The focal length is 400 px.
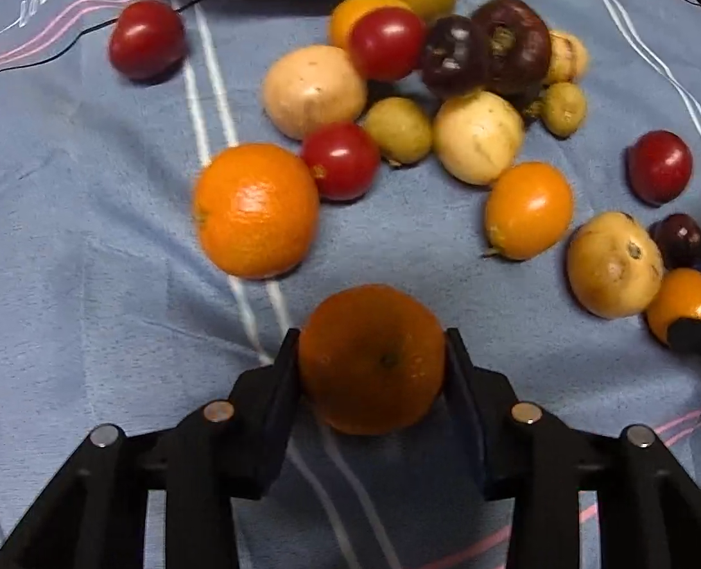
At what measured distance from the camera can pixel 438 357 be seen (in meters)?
0.10

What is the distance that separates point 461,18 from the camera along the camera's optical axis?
113mm

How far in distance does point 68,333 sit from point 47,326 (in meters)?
0.01

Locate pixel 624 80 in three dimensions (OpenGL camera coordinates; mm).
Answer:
(176, 126, -182)

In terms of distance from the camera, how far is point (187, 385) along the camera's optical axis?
130 millimetres

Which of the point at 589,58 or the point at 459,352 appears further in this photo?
the point at 589,58

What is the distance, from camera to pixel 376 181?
6.19 inches

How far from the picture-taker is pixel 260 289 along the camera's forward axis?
0.14 m

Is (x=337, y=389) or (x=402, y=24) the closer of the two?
(x=337, y=389)

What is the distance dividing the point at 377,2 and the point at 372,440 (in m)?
0.18

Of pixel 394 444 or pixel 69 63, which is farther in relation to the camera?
pixel 69 63

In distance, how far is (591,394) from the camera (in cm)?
13.8

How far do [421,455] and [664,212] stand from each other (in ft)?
0.59

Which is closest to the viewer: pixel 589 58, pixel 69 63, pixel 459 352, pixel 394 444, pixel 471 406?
pixel 471 406

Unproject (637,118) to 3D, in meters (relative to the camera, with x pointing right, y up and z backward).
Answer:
(0.174, 0.096, -0.176)

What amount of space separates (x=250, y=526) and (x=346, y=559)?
0.04m

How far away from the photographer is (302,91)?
13.8cm

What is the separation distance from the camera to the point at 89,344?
0.432 ft

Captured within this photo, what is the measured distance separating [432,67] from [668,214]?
0.14m

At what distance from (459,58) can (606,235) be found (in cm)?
8.8

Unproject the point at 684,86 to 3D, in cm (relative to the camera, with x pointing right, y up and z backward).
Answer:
(25.3, 14.0, -18.8)

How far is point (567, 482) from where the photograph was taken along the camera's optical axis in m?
0.06

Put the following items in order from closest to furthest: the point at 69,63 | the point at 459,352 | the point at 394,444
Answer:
1. the point at 459,352
2. the point at 394,444
3. the point at 69,63
